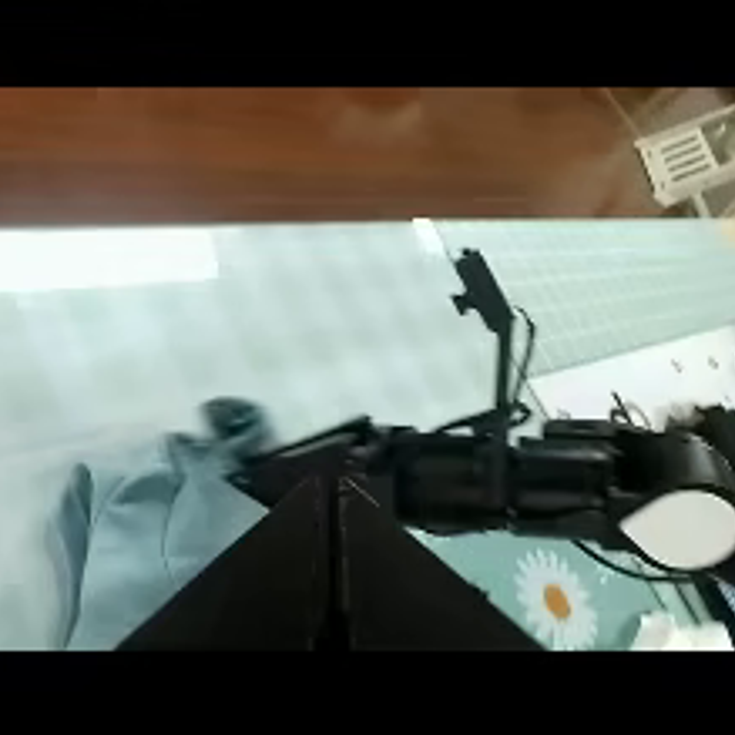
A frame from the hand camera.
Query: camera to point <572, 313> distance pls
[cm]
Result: About 120.2 centimeters from the camera.
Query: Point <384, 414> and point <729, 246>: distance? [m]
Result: That's roughly 1.344 meters.
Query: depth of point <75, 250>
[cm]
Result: The depth is 69.0 centimeters.
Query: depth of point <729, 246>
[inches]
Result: Its depth is about 73.0 inches.
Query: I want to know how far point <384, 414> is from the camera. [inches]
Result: Point <384, 414> sits about 32.4 inches away.
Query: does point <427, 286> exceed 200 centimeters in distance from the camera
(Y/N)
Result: N
